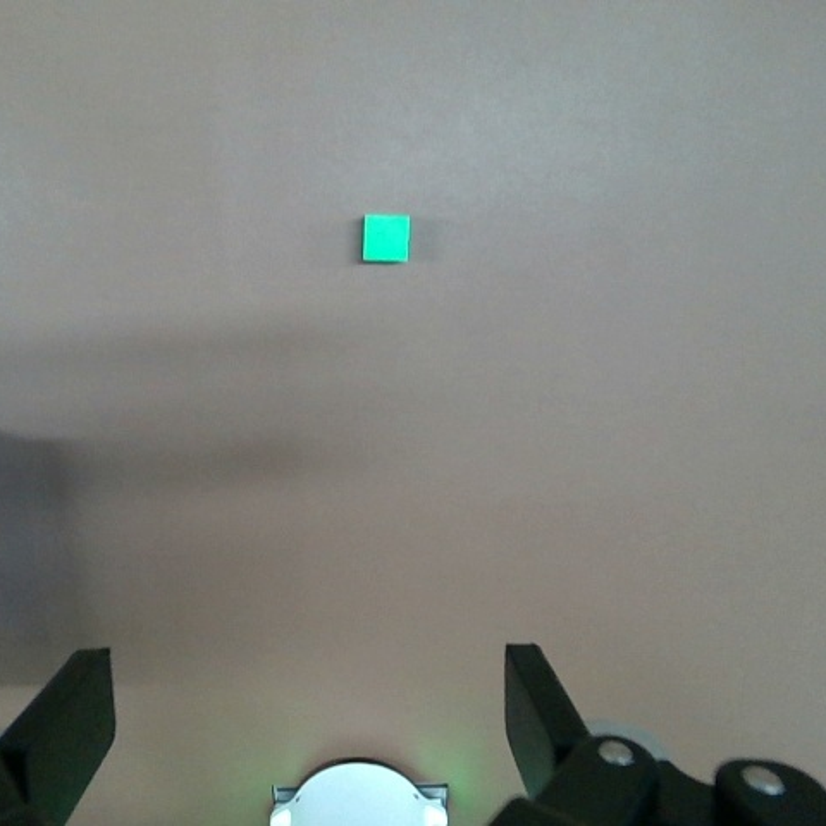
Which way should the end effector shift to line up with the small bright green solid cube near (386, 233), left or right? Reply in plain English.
Aligning the TCP with the small bright green solid cube near (386, 233) requires a shift to the right.
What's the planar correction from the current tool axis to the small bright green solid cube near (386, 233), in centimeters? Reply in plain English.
In the gripper's own frame, pointing the fingers straight at the small bright green solid cube near (386, 233) calls for a shift of 4.0 cm right and 16.1 cm up.
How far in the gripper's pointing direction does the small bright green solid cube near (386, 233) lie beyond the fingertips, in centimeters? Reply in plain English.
Moving straight along its axis, the tool tip reaches the level of the small bright green solid cube near (386, 233) after 38.6 cm.
